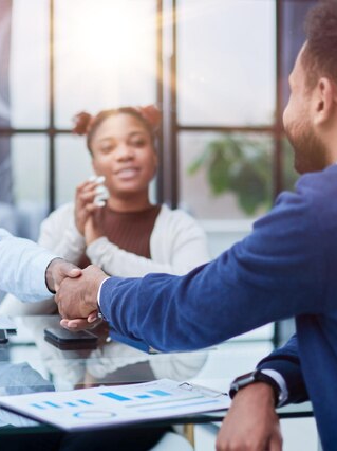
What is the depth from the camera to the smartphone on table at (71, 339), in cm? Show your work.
Opposite edges: (44, 335), (98, 344)
True span across the view ≈ 12.7 cm
Span in the image = sqrt((98 - 44)^2 + (344 - 335)^2) = 55 px
Focal length ≈ 820 px
Depth = focal length * true span / span in the image = 820 * 12.7 / 55 = 189.3 cm
